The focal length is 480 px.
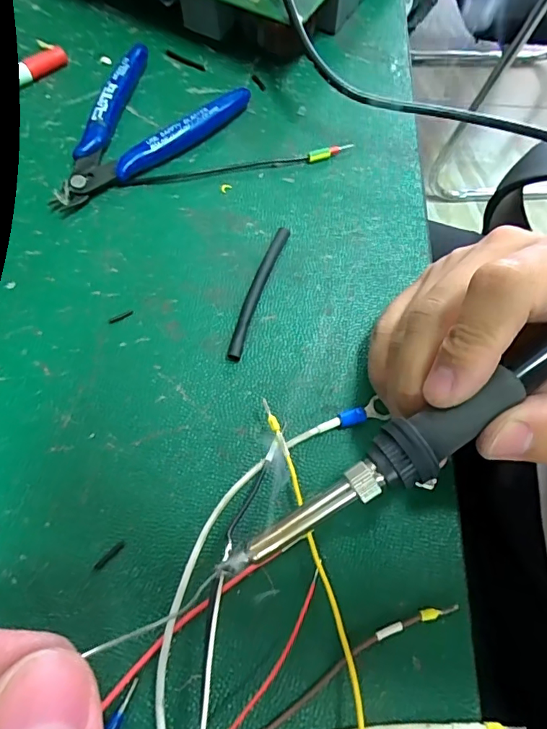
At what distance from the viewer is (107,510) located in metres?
0.188

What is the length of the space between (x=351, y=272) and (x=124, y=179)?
0.128 meters

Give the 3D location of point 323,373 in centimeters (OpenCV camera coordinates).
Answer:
(2.3, 0.4, 21.7)

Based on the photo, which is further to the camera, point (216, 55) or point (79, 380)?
point (216, 55)

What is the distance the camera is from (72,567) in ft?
0.587

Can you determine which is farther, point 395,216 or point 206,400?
point 395,216

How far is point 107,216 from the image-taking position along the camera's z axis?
9.72 inches

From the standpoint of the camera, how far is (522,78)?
1.511 m

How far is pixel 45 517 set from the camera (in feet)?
0.611

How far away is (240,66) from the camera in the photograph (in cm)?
29.9

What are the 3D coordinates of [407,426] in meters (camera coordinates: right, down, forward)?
(0.043, 0.020, 0.155)

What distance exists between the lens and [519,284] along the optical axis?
0.463 feet

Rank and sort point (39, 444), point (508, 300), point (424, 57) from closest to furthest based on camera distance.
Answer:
1. point (508, 300)
2. point (39, 444)
3. point (424, 57)

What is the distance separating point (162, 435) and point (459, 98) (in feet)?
5.890

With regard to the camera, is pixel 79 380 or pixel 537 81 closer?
pixel 79 380

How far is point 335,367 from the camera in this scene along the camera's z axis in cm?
21.8

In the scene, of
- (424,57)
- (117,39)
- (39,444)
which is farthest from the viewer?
(424,57)

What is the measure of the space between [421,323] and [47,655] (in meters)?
0.140

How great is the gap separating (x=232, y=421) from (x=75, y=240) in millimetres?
124

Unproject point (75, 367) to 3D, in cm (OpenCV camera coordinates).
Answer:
(-8.7, 0.1, 21.1)

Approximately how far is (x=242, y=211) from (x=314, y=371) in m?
0.097

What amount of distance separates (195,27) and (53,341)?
0.715 ft

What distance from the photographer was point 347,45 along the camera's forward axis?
0.308 m
